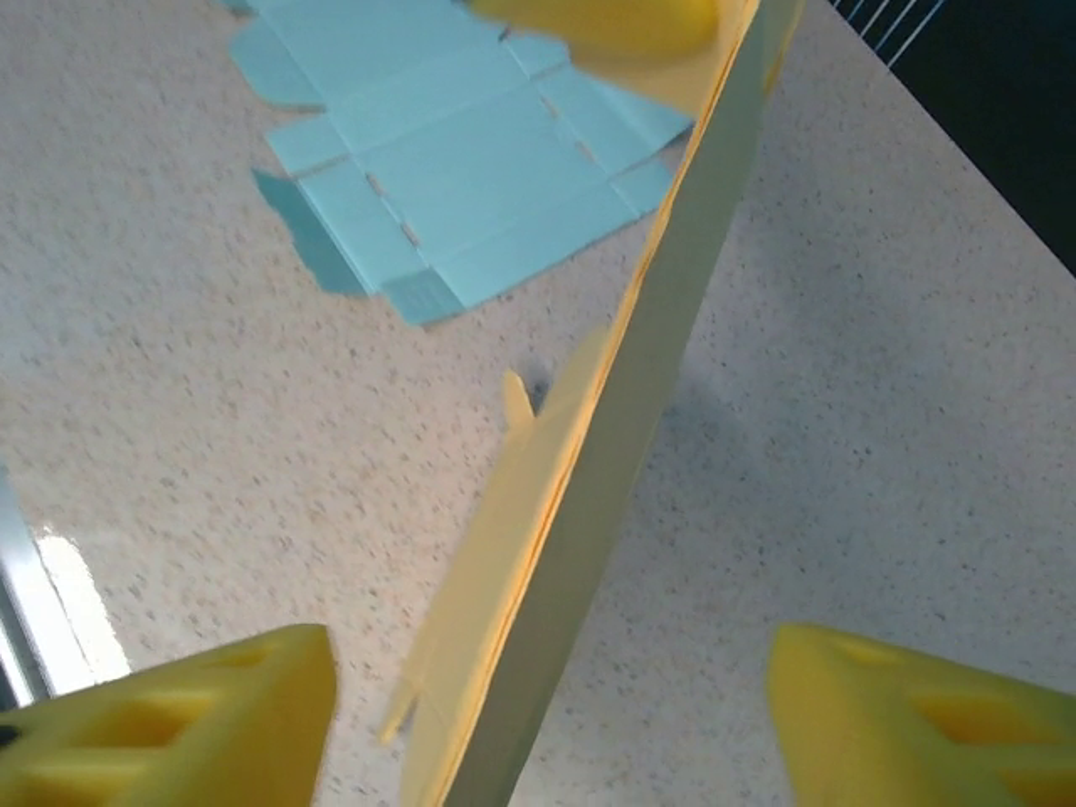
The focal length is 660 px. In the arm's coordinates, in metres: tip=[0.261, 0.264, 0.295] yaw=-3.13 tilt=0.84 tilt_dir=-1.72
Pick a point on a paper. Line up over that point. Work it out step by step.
Paper: at (464, 160)
Spot straight below the gripper: (458, 662)
Error right in the image ≈ -0.008 m
Error up in the image ≈ 0.326 m
Image right, in the arm's axes = (cos(yaw), sin(yaw)) = (cos(-3.13), sin(-3.13)) = (-1.000, -0.012)
Image up, in the arm's axes = (-sin(yaw), cos(yaw)) = (0.012, -1.000)
Move = error right × image right + error up × image up = -0.008 × (-1.000, -0.012) + 0.326 × (0.012, -1.000) = (0.012, -0.326) m
Goal = tip + move = (0.261, 0.264) + (0.012, -0.326) = (0.273, -0.062) m
Distance to move = √(0.012² + (-0.326)²) = 0.326 m
Lined up before the move (within 0.02 m)? 0.326 ≥ 0.02, so no
